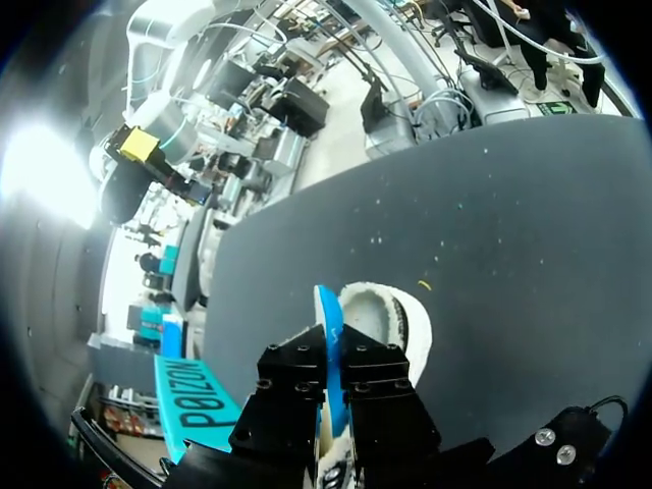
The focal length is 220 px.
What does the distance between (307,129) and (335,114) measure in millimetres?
330

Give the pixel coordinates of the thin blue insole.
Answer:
(328,316)

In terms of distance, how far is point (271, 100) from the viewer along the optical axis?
5.489ft

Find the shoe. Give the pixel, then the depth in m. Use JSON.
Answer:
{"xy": [398, 316], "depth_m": 0.118}

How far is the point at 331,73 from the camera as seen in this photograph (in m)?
2.399

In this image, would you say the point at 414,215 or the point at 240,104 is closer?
the point at 414,215

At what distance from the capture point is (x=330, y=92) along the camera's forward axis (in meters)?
2.134

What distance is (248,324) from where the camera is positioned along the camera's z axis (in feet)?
1.136

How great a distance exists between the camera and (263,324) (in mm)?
312

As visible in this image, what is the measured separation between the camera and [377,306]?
133mm

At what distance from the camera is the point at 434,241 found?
0.168 metres

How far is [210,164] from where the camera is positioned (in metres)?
2.868

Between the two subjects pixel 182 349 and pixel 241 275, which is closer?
pixel 241 275

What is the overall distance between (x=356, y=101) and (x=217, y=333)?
2101 mm

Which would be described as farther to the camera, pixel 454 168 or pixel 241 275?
pixel 241 275

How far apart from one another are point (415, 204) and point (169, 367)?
0.604 m

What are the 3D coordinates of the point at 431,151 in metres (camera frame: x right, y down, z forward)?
(0.103, -0.103, 0.190)

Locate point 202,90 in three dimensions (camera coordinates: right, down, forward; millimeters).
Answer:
(-3212, -3965, 3454)

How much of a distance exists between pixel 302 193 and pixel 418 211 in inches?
8.16
